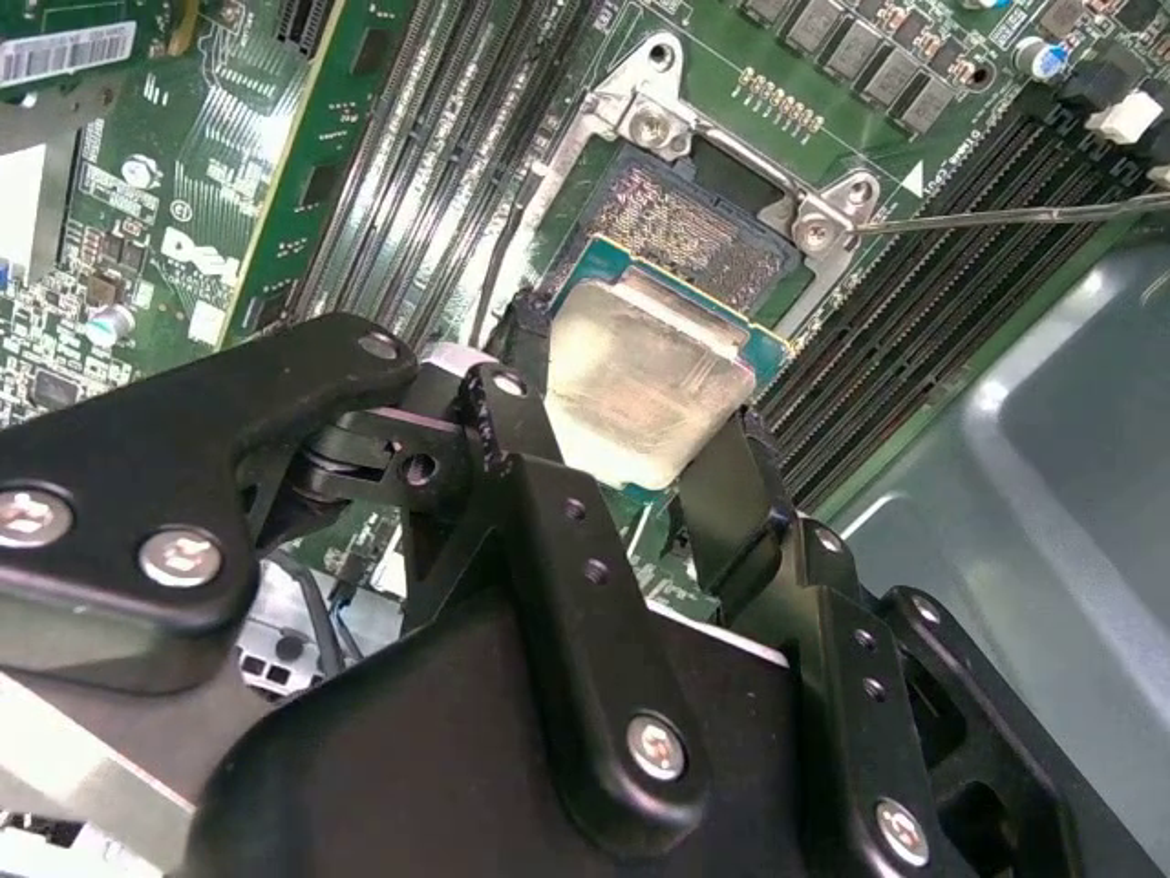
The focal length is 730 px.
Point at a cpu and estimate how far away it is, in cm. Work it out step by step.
Position in the image: (649, 364)
Edges: (551, 328), (720, 427)
Size in the image = √((720 − 551)² + (427 − 328)²) = 196 px
Physical size ≈ 4.1 cm
Depth = focal length × physical size ÷ size in the image = 730 × 4.1 ÷ 196 = 15.3 cm
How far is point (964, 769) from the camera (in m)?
0.09
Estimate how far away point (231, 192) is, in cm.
17.3
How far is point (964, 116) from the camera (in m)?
0.16
